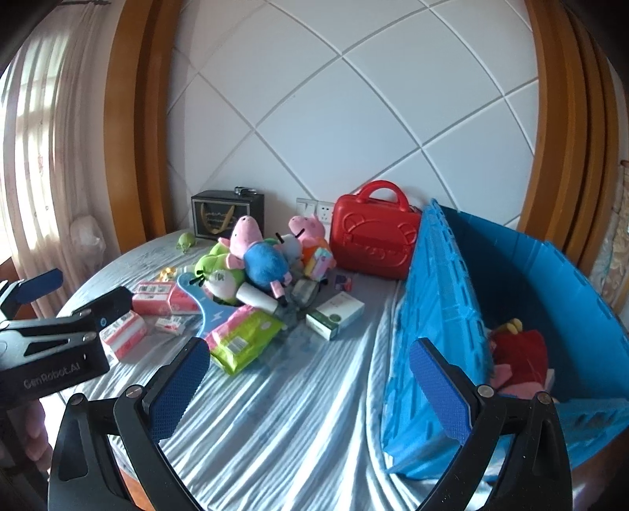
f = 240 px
Based on this photo, what's the distance between the small pink packs located at (124, 338) and the blue crate located at (440, 315)? Answer in a sentence.
As the crow flies, the small pink packs located at (124, 338) to the blue crate located at (440, 315) is 58.7 centimeters.
Which of the two, the point at (420, 187) or the small pink packs located at (124, 338), is further from the camera? Answer in a sentence.
In terms of distance to the camera, between the point at (420, 187) and the small pink packs located at (124, 338) the larger belongs to the point at (420, 187).
Which object has the greater depth, the point at (454, 98) or the blue crate located at (440, 315)? Answer in a sentence.
Checking the point at (454, 98) against the blue crate located at (440, 315), the farther from the camera turns out to be the point at (454, 98).
Give me the range from the camera to the point at (372, 350). Answer in a sentence.
Looking through the camera, the point at (372, 350) is about 50.7 centimeters away.
depth of the point at (426, 179)
Answer in a sentence.
The camera sees the point at (426, 179) at a depth of 72.7 centimeters.
In this image, which is closer: the point at (456, 231) or the point at (183, 217)? Answer in a sentence.
Looking at the point at (456, 231) and the point at (183, 217), the camera sits closer to the point at (456, 231).
What's the 3D distance the point at (372, 350) to the point at (426, 179)? Answer in a sentence.
The point at (372, 350) and the point at (426, 179) sit about 59.5 centimeters from each other.
